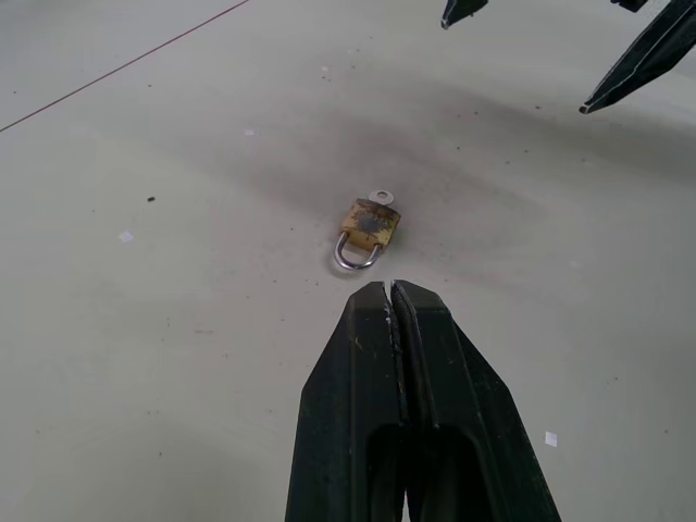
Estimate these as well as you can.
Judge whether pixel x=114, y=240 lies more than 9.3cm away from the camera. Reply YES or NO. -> YES.
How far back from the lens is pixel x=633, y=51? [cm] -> 15.9
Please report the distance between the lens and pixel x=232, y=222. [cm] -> 19.4
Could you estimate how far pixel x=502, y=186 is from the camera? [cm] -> 23.6
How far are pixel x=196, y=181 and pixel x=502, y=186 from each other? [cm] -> 16.1
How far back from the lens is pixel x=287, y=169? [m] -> 0.223
